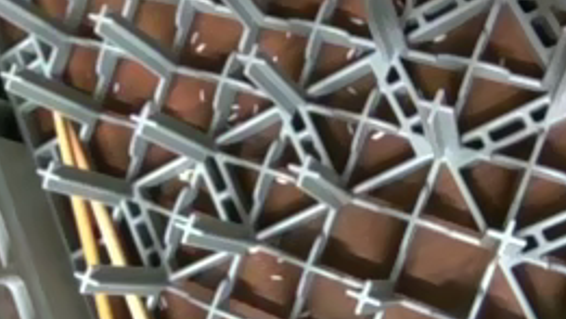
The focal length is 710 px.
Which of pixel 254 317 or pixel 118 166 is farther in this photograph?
pixel 118 166

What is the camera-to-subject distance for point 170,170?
37.6 centimetres

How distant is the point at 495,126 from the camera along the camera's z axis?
340mm

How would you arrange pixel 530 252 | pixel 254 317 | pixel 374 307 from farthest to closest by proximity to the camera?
pixel 254 317
pixel 530 252
pixel 374 307

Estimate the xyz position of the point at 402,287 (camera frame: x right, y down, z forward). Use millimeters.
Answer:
(55, 61, 346)

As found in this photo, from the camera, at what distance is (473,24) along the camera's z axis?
355mm

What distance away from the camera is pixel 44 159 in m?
0.399

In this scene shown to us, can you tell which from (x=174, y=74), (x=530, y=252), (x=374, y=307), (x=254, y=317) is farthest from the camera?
(x=174, y=74)

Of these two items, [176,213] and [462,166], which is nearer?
[462,166]

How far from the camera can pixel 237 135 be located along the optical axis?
372 millimetres

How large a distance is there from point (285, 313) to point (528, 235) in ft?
0.384

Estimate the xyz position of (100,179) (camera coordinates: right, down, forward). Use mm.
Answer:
(-93, 10, 352)

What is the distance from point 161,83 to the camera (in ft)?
1.267

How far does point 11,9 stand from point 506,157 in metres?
0.254

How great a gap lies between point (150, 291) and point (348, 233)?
0.103 metres

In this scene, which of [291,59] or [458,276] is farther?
[291,59]

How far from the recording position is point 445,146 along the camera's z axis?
330 mm

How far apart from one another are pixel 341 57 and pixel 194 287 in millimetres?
139

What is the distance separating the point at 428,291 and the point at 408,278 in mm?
10

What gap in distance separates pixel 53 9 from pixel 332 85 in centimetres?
18.0

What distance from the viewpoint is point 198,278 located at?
37.0cm

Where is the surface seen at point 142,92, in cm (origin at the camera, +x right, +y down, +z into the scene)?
(-8.1, -3.8, 39.9)

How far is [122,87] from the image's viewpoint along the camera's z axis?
403 mm
